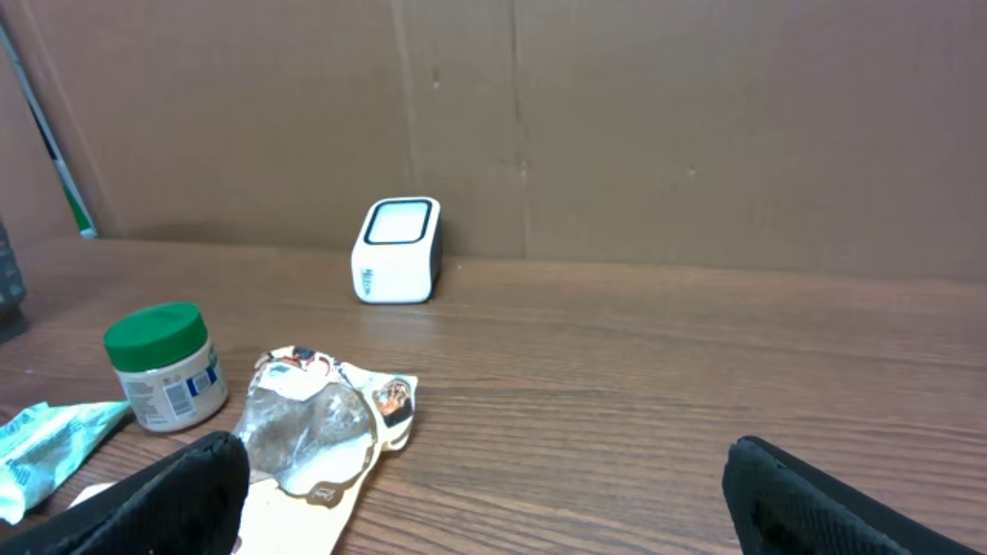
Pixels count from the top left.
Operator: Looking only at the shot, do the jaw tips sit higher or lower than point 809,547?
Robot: higher
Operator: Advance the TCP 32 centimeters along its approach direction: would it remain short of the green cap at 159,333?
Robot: nope
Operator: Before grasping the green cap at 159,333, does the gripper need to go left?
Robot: yep
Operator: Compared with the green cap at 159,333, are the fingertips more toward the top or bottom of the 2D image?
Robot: bottom
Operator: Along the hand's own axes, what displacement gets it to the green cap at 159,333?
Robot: 24.9 centimeters left, 12.3 centimeters down, 24.7 centimeters forward
